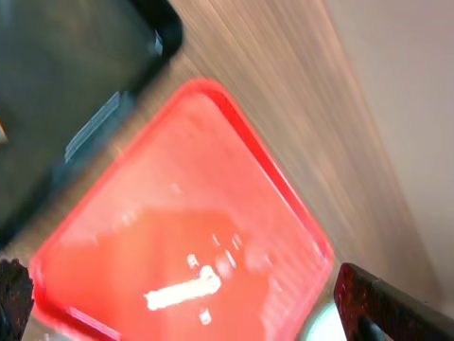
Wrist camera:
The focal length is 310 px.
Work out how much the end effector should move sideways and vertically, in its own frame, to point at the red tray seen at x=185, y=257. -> Move the gripper 0.3cm right and 18.3cm down.
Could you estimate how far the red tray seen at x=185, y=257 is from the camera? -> Close to 37.0cm.
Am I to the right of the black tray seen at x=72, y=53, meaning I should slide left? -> Yes.
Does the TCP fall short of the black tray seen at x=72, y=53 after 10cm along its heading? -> Yes.
